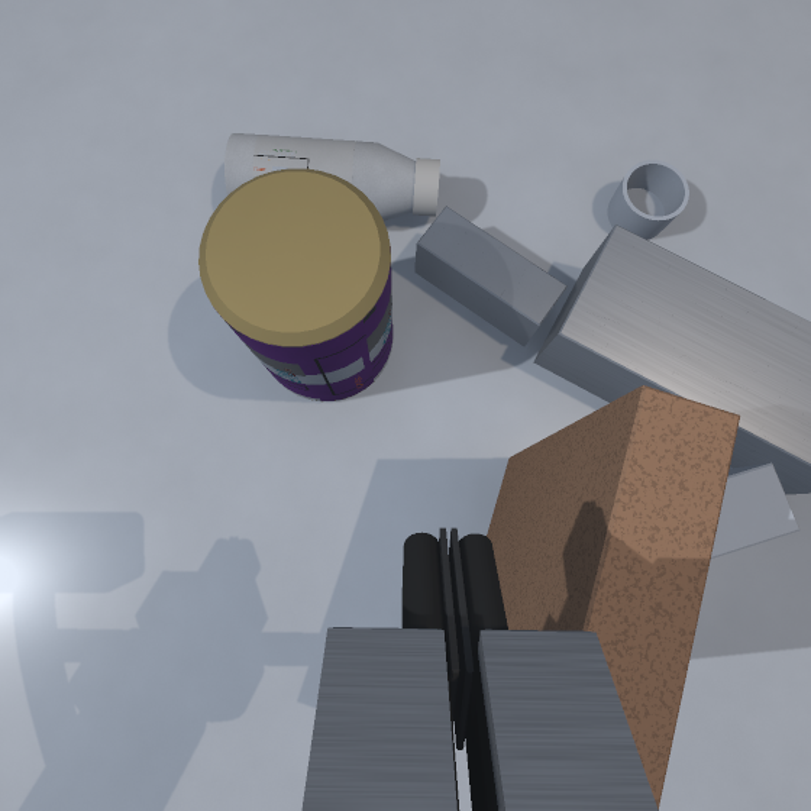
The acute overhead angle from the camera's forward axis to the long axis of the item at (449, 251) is 58°.
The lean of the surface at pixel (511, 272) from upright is 90°.
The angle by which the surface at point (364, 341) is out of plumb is 0°.
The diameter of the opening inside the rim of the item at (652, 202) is 33 millimeters.
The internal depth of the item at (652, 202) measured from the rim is 23 millimeters.
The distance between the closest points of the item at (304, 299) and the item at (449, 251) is 27 millimeters.
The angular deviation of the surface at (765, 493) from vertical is 90°.
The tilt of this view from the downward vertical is 11°.
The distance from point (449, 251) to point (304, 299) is 111 millimeters.
